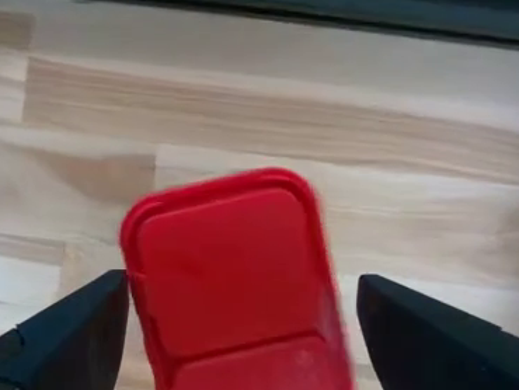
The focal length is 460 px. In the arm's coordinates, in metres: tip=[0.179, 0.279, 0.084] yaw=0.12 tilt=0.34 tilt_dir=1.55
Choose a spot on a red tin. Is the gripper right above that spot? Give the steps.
Red tin: pixel (233, 305)
Spot straight below the gripper: (245, 291)
Error right in the image ≈ -0.003 m
Error up in the image ≈ -0.003 m
Image right, in the arm's axes = (cos(yaw), sin(yaw)) = (cos(0.12), sin(0.12)) = (0.993, 0.120)
Image up, in the arm's axes = (-sin(yaw), cos(yaw)) = (-0.120, 0.993)
Move = error right × image right + error up × image up = -0.003 × (0.993, 0.120) + (-0.003) × (-0.120, 0.993) = (-0.003, -0.003) m
Goal = tip + move = (0.179, 0.279) + (-0.003, -0.003) = (0.176, 0.276) m
Length of the move = √((-0.003)² + (-0.003)²) = 0.004 m
Lined up (within 0.02 m)? 0.004 < 0.02, so yes
